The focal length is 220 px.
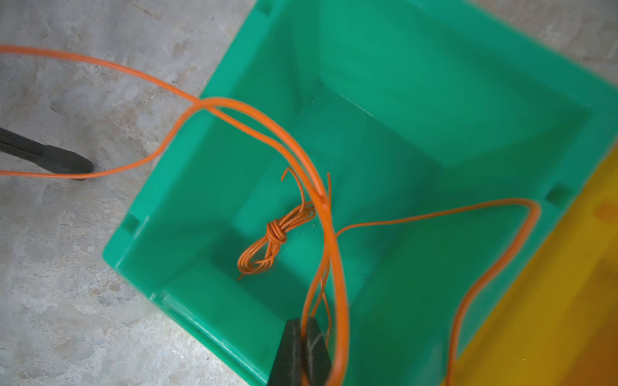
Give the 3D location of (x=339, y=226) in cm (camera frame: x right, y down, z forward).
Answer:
(2.8, 1.4, 14.9)

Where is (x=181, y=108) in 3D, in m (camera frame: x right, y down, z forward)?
(-0.091, -0.069, 0.167)

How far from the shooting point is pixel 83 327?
0.173 meters

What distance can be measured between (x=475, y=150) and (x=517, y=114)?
3.0 centimetres

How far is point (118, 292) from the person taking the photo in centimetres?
17.1

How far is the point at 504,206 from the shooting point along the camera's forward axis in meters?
0.085

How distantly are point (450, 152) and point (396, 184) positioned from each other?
34 mm

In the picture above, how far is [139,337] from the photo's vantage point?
0.168 m

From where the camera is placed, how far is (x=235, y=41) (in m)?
0.082

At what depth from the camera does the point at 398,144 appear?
0.144 m

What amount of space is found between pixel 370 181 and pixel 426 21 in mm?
83

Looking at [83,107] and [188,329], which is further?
[83,107]

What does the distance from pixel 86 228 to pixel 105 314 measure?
0.215ft

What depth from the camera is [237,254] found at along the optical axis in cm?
15.7

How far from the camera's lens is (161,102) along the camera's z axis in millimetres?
169

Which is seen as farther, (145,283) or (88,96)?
(88,96)

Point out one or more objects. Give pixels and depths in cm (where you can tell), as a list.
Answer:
- long orange cable (337, 267)
- green bin (200, 168): 9.2 cm

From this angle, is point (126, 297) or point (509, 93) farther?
point (126, 297)
